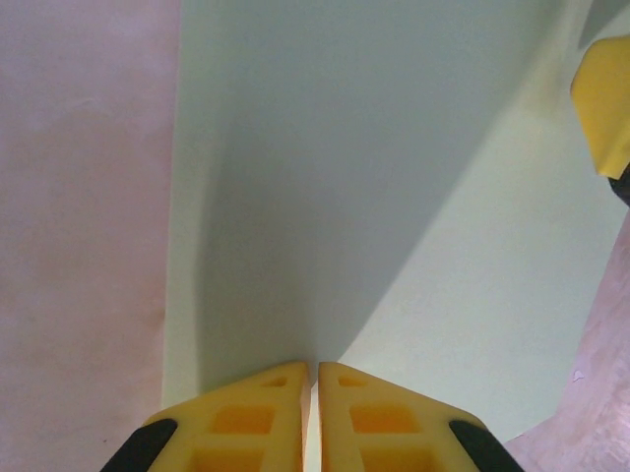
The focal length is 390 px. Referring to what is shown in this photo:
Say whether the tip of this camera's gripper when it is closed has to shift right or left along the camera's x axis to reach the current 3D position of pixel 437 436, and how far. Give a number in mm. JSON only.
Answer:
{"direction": "right", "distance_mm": 19}

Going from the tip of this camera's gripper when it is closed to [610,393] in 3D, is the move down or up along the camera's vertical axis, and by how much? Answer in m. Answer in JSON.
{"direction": "down", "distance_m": 0.064}

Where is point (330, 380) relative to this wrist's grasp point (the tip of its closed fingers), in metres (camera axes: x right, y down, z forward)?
(0.004, -0.005, -0.014)

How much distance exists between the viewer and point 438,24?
3.38 inches

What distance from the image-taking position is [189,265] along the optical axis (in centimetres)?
7.0

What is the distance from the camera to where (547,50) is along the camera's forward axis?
0.110 meters

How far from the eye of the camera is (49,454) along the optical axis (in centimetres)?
6.6

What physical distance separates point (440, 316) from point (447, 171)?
45 millimetres

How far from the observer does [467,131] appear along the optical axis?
0.101 m

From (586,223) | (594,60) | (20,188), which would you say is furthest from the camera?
(586,223)

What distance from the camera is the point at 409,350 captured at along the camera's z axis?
11.4cm

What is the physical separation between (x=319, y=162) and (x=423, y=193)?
0.110ft

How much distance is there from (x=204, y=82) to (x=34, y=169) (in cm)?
2.8

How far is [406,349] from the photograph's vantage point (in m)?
0.113

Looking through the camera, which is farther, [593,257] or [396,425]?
[593,257]

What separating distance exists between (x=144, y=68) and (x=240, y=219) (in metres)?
0.030

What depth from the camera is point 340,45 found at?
74 millimetres

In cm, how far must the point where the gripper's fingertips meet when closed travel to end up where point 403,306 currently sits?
3.2

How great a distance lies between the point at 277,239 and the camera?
0.079 metres

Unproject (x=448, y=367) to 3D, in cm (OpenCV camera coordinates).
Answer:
(4.7, 4.3, 12.9)

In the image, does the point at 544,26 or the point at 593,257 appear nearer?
the point at 544,26

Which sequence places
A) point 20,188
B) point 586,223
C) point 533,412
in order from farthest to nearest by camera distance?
point 533,412, point 586,223, point 20,188

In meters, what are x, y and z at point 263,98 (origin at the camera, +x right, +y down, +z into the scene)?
(-0.008, -0.025, 0.069)

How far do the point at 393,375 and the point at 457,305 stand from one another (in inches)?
1.17

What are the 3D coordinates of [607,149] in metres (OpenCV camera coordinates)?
(0.071, -0.021, 0.091)
